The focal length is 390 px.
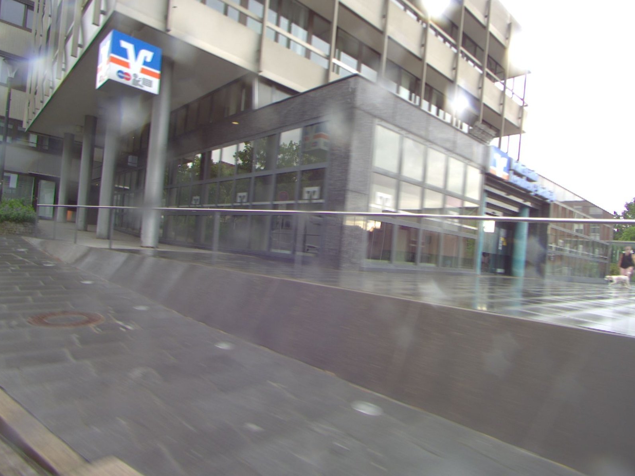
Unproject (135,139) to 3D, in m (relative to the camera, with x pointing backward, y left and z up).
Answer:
(-20.97, 9.43, 4.95)

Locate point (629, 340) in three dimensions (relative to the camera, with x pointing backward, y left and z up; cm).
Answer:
(-295, -244, -78)

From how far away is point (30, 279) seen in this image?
7.01 m

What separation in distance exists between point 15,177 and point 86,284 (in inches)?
1066

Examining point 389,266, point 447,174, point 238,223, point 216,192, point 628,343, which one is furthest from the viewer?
point 216,192

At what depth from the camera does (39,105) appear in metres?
16.9

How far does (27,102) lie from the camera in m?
20.8

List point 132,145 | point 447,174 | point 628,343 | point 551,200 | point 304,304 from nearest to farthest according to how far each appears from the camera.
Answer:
point 628,343
point 304,304
point 447,174
point 551,200
point 132,145

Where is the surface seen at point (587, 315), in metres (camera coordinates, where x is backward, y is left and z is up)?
(-4.17, -2.97, -0.82)

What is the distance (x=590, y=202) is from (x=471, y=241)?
1188 cm

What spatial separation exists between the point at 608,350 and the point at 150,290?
6.22 m

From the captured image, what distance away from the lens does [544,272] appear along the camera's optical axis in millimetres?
15589

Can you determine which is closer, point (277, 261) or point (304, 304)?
point (304, 304)

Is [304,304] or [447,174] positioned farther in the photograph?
[447,174]

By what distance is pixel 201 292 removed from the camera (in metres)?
5.91

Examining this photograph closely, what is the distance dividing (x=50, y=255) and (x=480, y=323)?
982 cm

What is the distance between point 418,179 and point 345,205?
2648mm

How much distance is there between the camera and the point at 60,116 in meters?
18.1

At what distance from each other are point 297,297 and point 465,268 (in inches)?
330

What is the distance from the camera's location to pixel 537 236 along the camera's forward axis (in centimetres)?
1568

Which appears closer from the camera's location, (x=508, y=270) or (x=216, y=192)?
(x=216, y=192)

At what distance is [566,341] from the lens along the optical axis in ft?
10.3

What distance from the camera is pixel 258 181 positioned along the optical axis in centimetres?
1075
